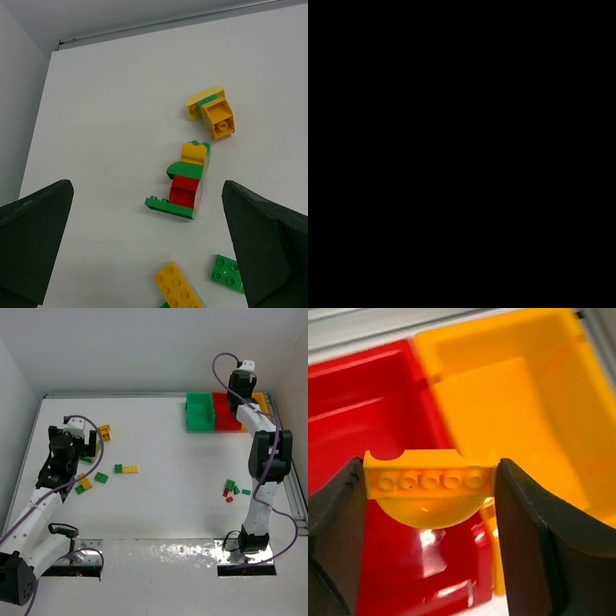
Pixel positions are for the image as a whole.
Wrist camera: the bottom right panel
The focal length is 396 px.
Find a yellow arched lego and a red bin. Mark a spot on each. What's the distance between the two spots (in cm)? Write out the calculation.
Yellow arched lego: pixel (427, 493), depth ≈ 13.7 cm
Red bin: pixel (331, 414), depth ≈ 31.4 cm
Offset across the image ≈ 8.4 cm
Depth offset = 31.4 − 13.7 = 17.7 cm
Total distance = √(offset across the image² + depth offset²) = √(8.4² + 17.7²) = 19.6 cm
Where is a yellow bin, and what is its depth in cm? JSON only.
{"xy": [533, 382], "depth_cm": 34.5}
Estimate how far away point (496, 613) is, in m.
0.289
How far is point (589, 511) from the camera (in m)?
0.308
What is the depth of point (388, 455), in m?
0.312
